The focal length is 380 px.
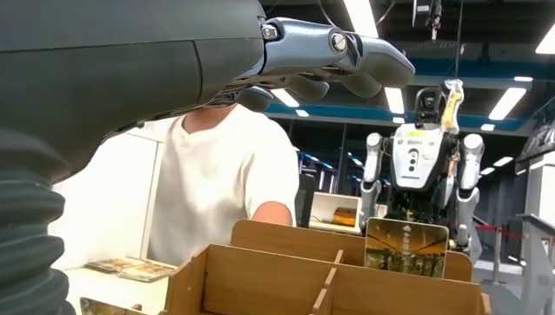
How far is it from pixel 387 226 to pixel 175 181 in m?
0.735

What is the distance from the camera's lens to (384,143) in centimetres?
237.3

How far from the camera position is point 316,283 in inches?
9.93

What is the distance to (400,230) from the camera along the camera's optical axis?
0.236 metres

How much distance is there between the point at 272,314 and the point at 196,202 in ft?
2.129

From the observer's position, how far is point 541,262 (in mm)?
3073

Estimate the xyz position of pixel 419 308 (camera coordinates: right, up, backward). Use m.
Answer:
(0.092, -0.097, -0.232)

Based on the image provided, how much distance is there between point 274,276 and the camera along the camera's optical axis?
261 millimetres

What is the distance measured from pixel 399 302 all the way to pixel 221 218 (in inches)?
26.34

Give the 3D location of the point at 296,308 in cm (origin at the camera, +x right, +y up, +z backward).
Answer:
(1.4, -10.4, -25.5)

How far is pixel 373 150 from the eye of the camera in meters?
2.390

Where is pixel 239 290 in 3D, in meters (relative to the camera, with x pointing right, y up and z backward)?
(-0.026, -0.094, -0.268)

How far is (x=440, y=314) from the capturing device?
0.228 metres

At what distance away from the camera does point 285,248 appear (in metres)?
0.290

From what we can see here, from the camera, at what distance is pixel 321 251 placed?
28.1cm

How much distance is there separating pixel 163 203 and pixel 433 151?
1595 mm
